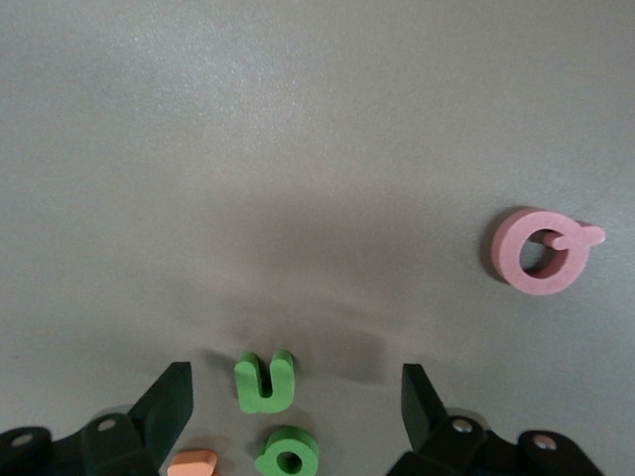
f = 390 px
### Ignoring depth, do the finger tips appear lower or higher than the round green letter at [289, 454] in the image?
The finger tips are higher in the image.

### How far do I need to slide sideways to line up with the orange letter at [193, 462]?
It's 4.5 centimetres left.

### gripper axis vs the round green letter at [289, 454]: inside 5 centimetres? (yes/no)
Yes.

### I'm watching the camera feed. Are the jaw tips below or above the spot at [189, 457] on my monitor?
In the photo, the jaw tips are above the spot at [189, 457].

